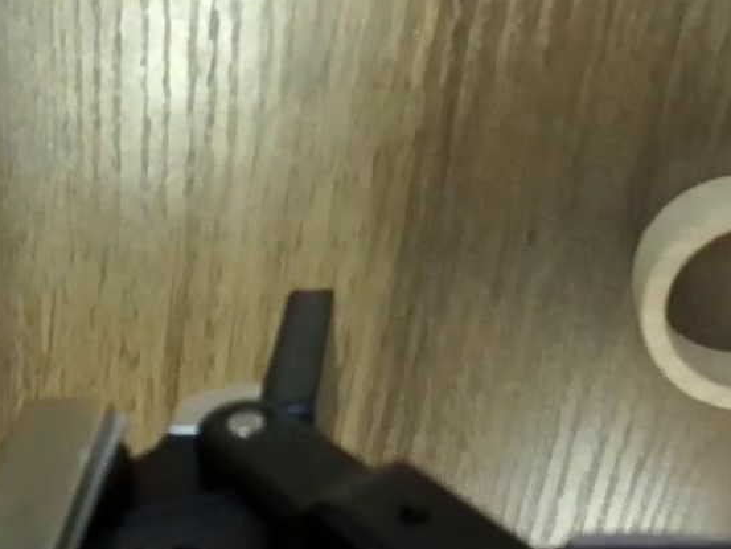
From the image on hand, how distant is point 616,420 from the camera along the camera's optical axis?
0.635ft

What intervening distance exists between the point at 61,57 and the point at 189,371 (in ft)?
0.220

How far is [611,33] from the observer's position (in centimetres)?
16.2

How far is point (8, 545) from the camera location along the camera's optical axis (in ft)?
0.303

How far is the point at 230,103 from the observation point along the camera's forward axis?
7.01 inches

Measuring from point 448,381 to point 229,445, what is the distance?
9.2 cm

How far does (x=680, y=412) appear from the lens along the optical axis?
0.190 metres

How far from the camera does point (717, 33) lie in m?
0.159

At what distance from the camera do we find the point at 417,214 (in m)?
0.182

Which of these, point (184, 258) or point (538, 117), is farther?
point (184, 258)

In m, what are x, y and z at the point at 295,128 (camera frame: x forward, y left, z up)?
(0.179, 0.013, 0.027)

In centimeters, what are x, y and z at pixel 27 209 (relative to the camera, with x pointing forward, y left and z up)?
(19.4, 6.6, 1.3)

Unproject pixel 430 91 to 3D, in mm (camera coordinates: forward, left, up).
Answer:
(172, -12, 33)

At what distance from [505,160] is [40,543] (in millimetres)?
109

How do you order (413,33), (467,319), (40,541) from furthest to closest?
(467,319)
(413,33)
(40,541)

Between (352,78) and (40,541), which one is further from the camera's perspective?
(352,78)

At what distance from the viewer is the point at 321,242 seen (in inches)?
7.37

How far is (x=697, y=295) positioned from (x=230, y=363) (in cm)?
9.4

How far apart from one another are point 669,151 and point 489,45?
3.7 centimetres

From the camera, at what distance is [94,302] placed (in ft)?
0.659

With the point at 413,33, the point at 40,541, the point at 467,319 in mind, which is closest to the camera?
the point at 40,541

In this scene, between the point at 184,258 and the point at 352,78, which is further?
the point at 184,258

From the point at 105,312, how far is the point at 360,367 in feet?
0.173
